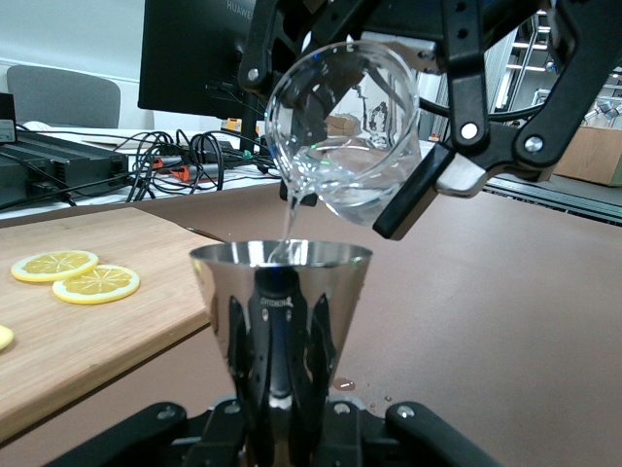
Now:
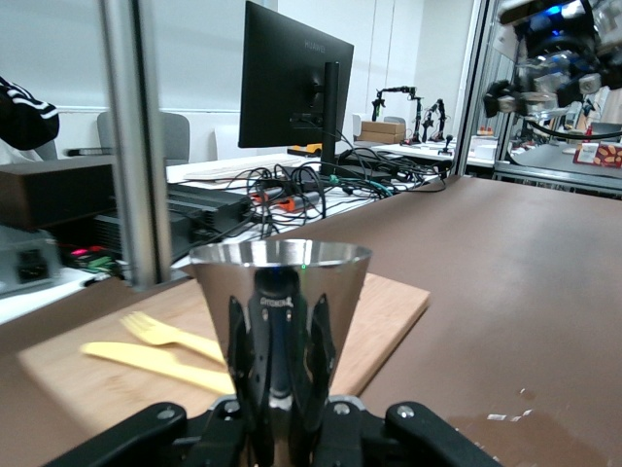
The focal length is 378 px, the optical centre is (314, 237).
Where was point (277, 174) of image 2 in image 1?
[180, 141]
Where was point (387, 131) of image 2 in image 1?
[337, 125]
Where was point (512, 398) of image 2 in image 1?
hidden
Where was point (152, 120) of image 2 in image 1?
out of view
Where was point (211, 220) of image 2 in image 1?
[62, 173]
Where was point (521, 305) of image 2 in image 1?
[389, 290]
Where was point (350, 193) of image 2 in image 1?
[265, 171]
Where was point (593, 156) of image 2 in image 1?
hidden
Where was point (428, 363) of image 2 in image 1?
hidden
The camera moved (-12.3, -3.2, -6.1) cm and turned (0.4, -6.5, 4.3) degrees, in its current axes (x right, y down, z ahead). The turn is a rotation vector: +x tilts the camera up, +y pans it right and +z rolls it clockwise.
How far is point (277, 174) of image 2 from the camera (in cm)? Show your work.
Same point in image 1: (180, 141)
Lens distortion: small
Without the rotation = (180, 141) rotated by (-0.4, 6.5, -4.3) degrees = (220, 155)
Parallax in x = 220 - 277 = -57 px
Pixels from centre = 220 - 314 = -94 px
Depth = (focal length · move right - pixels from centre · move ahead) / parallax = (378 · (-12.3) - (-94) · (-6.1)) / (-57) = (-4649.4 - 573.4) / (-57) = -5222.8 / (-57) = 91.6 cm
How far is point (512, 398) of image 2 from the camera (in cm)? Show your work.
Same point in image 1: hidden, so can't triangulate
Depth by eye ≈ 31.2 cm
